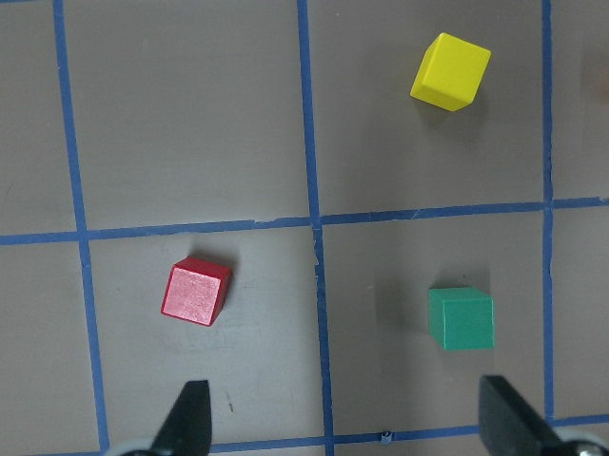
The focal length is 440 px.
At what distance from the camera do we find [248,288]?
46.2cm

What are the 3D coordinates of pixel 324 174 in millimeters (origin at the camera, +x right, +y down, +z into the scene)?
(16, -54, 451)

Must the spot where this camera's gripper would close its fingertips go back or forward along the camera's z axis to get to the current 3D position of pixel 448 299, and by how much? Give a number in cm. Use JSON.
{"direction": "forward", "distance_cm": 26.1}

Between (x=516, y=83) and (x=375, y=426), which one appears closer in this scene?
(x=516, y=83)

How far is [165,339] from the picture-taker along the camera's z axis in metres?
0.465

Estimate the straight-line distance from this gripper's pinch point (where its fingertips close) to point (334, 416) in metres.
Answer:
0.348

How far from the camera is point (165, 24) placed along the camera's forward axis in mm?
433

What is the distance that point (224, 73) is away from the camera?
1.441 feet

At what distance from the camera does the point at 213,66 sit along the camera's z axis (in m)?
0.438

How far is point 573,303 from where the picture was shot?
469 mm

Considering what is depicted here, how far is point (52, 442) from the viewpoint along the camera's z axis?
0.473m

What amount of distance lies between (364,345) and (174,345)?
202mm

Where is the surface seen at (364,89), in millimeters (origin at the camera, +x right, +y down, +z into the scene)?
(57, -139, 444)

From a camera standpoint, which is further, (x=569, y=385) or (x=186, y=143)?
(x=569, y=385)

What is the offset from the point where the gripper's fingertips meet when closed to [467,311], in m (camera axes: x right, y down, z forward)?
(0.138, 0.021, 0.256)

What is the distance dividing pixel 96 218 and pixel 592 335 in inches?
21.21

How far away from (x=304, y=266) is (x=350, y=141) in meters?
0.138

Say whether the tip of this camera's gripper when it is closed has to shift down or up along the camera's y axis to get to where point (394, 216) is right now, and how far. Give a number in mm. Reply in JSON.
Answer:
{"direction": "up", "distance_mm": 70}

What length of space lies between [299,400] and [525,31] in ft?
1.469

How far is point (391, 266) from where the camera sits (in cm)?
46.1

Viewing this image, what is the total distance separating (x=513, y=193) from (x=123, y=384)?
45.8cm

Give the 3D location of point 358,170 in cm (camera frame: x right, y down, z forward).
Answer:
(5.1, -5.8, 45.1)

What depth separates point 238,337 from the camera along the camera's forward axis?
46.7 centimetres

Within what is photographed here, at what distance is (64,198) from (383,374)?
1.249ft
